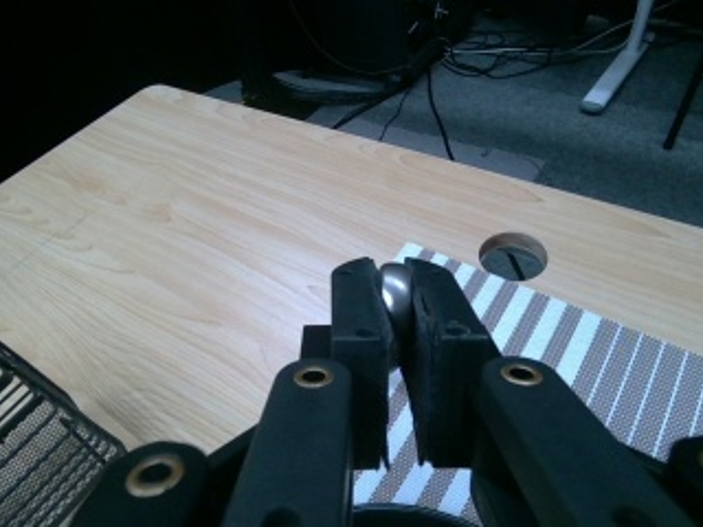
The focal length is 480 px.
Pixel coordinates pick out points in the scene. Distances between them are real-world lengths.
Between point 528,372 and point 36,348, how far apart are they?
415 mm

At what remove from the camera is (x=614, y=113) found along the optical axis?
147.9cm

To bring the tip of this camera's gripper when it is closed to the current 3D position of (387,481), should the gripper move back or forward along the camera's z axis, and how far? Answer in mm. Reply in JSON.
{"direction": "forward", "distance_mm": 158}

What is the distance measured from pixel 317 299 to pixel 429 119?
136.7 cm

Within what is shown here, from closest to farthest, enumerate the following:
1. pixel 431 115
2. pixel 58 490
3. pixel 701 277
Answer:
pixel 58 490 < pixel 701 277 < pixel 431 115

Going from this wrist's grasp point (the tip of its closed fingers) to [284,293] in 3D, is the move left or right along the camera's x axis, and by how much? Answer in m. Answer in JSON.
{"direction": "left", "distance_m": 0.060}

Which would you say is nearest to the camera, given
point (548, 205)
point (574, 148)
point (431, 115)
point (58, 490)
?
point (58, 490)

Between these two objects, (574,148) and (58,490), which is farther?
(574,148)

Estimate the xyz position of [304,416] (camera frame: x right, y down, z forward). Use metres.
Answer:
(-0.006, 0.019, 0.060)

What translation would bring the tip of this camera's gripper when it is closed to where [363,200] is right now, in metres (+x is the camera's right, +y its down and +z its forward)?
(0.003, -0.063, 0.316)

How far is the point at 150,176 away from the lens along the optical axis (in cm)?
50.3

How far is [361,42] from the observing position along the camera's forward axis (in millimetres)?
1610

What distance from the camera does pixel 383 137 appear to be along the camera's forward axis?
62.12 inches

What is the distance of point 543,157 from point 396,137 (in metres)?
0.459

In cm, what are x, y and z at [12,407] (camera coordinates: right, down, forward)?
(-24.6, 10.4, 34.1)

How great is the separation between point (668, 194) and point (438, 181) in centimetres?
109.7

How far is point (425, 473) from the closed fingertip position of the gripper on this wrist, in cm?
19.6

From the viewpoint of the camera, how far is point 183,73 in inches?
62.51

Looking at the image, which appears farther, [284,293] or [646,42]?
[646,42]

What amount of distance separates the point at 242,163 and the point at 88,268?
7.00 inches

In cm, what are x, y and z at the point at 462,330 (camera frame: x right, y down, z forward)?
(1.8, 1.1, 7.7)

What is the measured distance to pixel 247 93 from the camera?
1666mm

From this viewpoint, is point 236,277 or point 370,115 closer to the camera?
point 236,277

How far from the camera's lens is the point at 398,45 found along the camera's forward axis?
62.95 inches

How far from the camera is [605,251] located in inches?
13.87

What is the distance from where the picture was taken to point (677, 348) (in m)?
0.295

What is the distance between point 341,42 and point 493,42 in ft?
2.086
